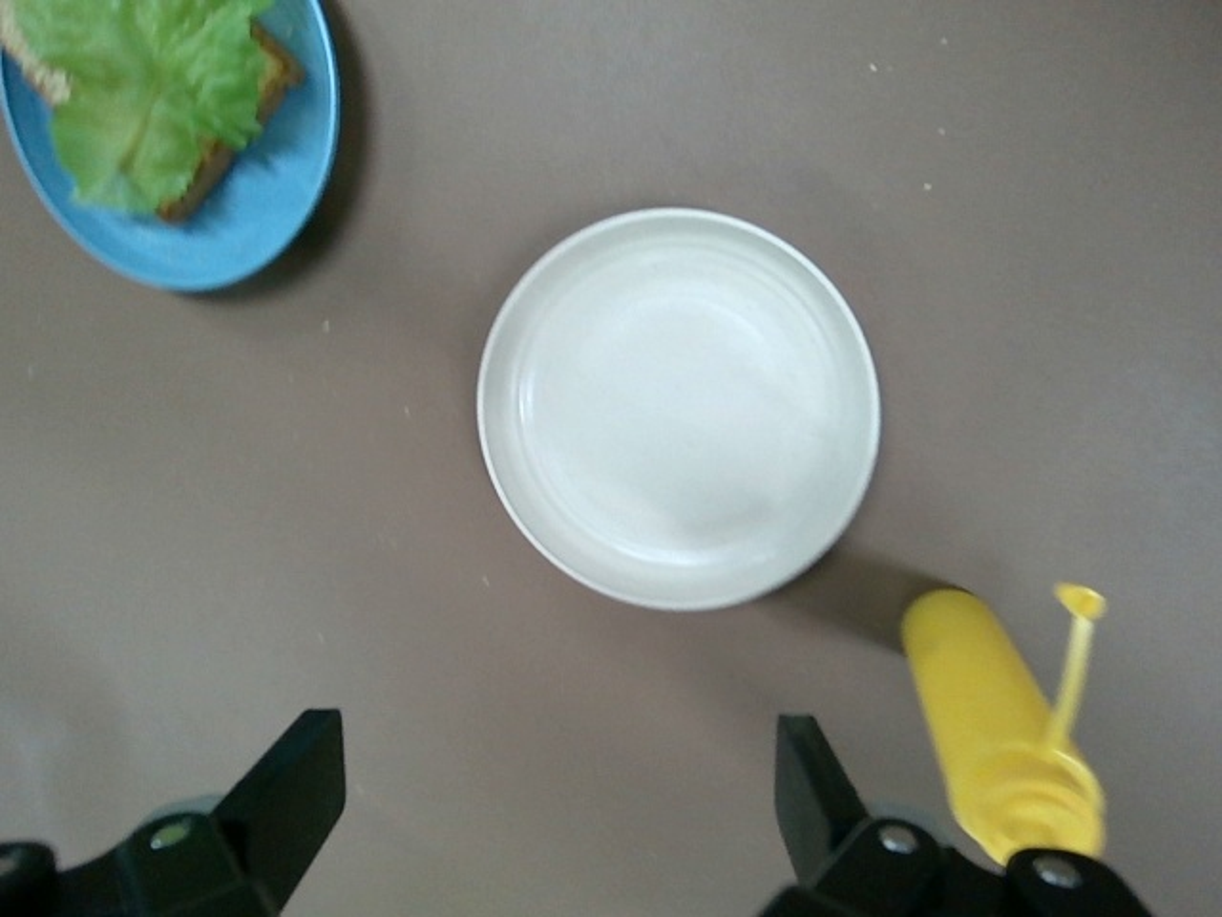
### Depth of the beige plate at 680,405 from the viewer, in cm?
38.0 centimeters

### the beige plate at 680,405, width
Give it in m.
0.198 meters

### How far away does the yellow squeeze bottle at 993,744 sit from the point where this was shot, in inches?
10.2 inches

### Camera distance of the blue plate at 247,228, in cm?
39.4 centimeters

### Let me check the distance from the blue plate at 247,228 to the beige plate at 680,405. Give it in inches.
9.9 inches

